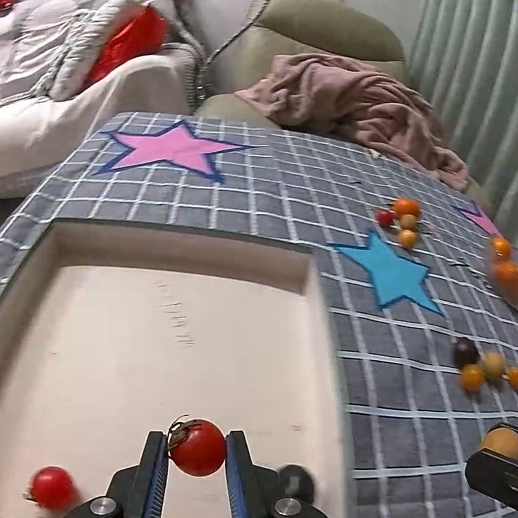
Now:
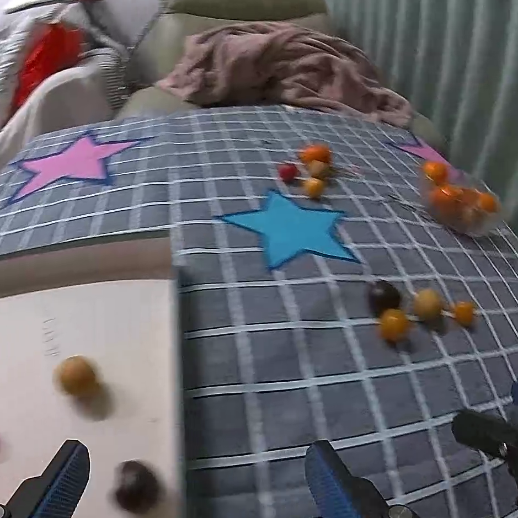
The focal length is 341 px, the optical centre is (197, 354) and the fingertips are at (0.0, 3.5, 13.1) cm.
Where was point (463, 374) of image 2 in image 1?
[512, 428]
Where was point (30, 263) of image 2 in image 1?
[155, 239]
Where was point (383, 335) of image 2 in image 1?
[463, 385]
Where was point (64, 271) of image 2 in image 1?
[182, 255]
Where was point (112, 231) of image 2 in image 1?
[237, 230]
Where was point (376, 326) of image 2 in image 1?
[458, 376]
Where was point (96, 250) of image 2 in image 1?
[233, 246]
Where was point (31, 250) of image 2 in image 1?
[150, 224]
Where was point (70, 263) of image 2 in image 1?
[193, 249]
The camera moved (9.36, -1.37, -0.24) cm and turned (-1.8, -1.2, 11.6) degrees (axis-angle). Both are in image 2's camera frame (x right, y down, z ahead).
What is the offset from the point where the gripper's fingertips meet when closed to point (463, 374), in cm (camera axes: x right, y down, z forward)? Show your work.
Match in image 1: (512, 428)
Lens distortion: too large to triangulate
Depth by eye ≈ 19.8 cm
Right of the camera ≈ 20.0 cm
Down from the camera ≈ 1.6 cm
From the fingertips = (right, down, depth) - fingertips = (20.0, 1.6, 19.8) - (0.0, 3.5, 13.1) = (20.0, -1.9, 6.7) cm
Would the fingertips close on that exact spot? no
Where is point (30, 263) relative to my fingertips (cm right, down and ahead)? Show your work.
Match in image 1: (155, 239)
Lens distortion: too large to triangulate
Depth by eye ≈ 24.9 cm
Right of the camera ≈ -13.7 cm
Down from the camera ≈ -7.4 cm
From the fingertips = (right, down, depth) - fingertips = (-13.7, -7.4, 24.9) - (0.0, 3.5, 13.1) = (-13.7, -10.9, 11.8) cm
Would the fingertips close on that exact spot? no
